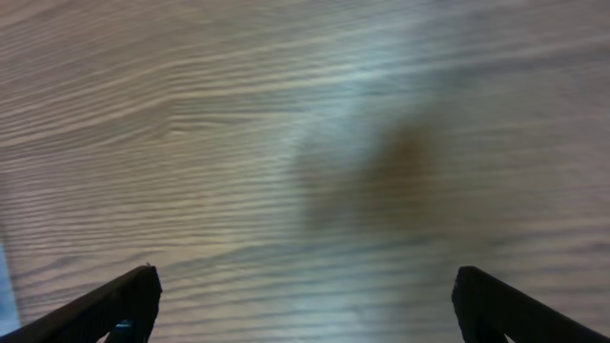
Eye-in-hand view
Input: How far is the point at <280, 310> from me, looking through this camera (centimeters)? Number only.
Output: 20.5
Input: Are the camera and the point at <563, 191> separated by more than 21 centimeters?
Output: no
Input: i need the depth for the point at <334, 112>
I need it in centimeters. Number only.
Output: 17.6
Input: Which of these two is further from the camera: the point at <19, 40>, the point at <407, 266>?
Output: point at <19, 40>
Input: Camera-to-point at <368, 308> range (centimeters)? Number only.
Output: 18.9
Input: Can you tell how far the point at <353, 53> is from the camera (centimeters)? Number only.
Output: 16.9
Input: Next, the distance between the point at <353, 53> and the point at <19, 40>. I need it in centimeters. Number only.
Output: 24.1
